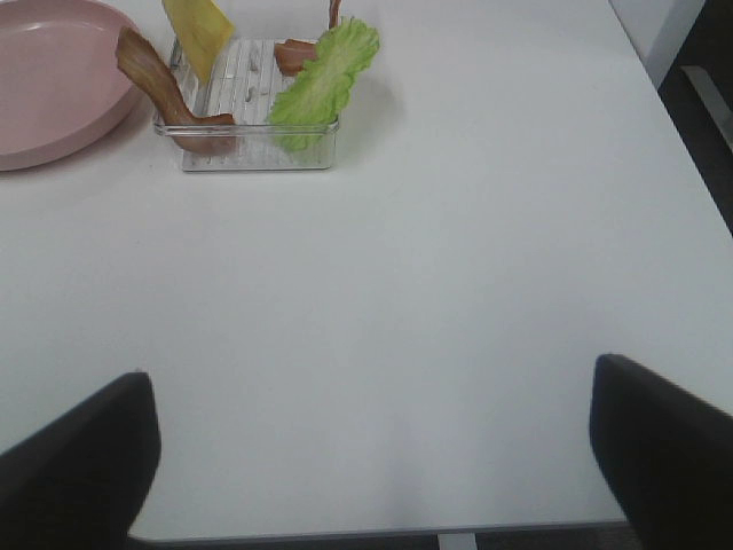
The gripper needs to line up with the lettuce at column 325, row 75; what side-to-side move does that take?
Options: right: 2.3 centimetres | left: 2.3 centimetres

left: 2.3 centimetres

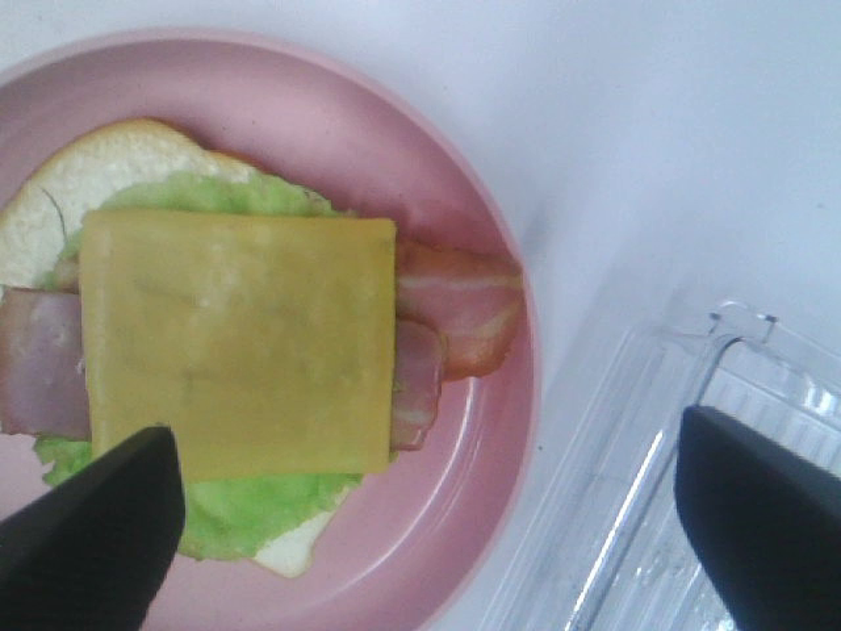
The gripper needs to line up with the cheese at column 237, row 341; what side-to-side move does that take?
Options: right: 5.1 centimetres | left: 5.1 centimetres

left: 5.1 centimetres

